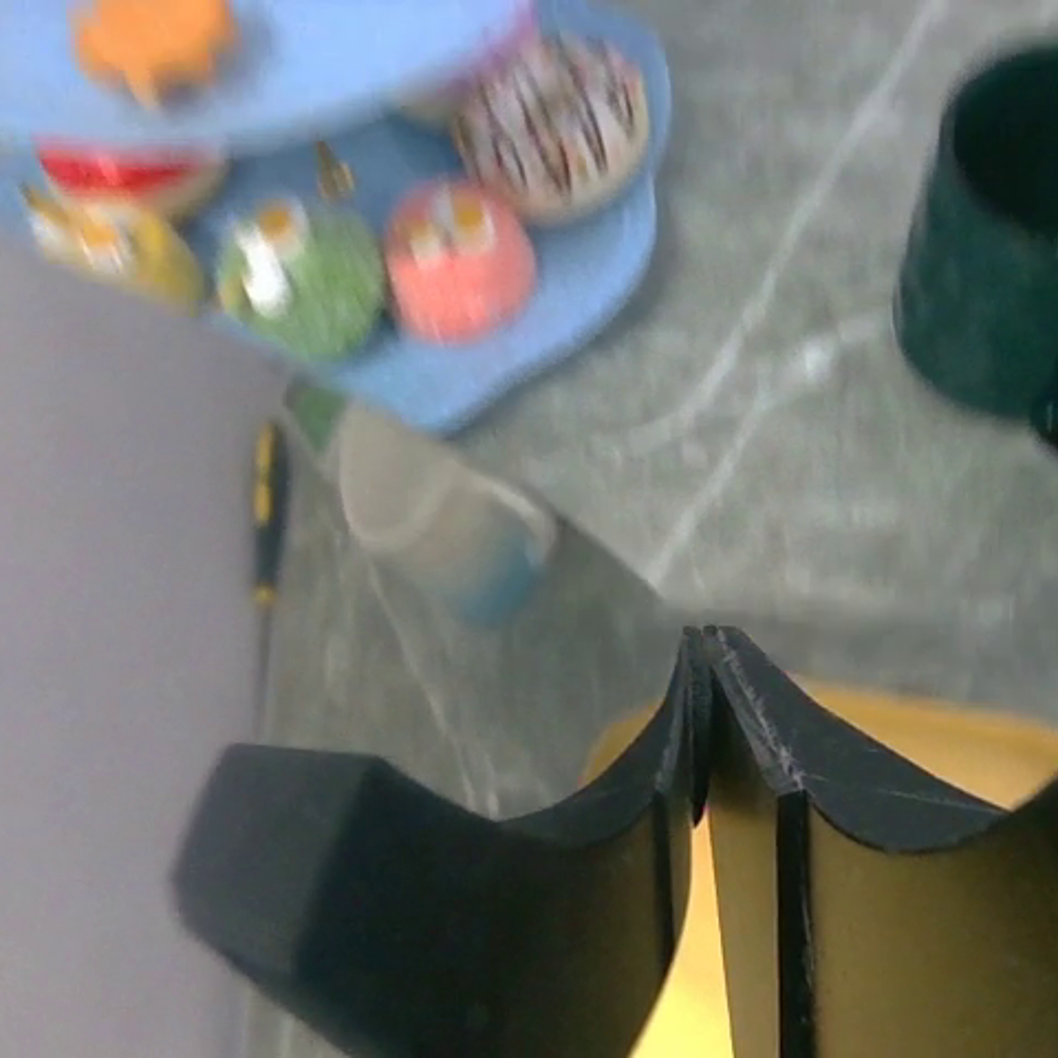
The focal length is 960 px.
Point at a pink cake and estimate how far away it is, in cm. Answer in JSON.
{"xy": [461, 258], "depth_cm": 31.5}
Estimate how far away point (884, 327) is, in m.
0.334
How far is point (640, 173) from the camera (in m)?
0.345
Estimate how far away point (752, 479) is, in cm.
31.3
